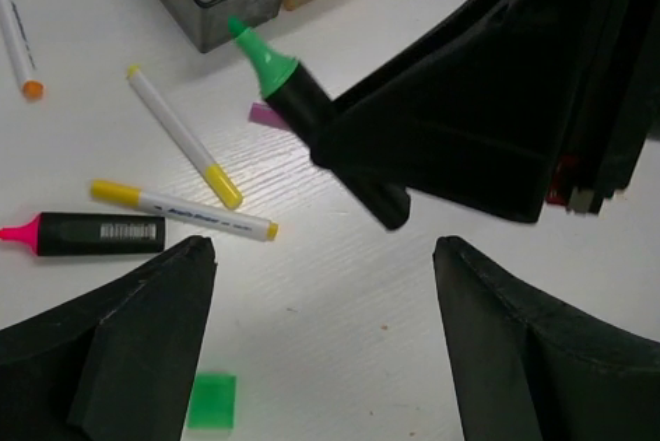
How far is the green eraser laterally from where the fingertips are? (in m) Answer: Just about 0.073 m to the left.
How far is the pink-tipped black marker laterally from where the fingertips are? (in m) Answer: Just about 0.165 m to the left.
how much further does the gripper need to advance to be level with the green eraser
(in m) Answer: 0.018 m in the pointing direction.
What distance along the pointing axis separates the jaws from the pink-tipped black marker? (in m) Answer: Still 0.100 m.
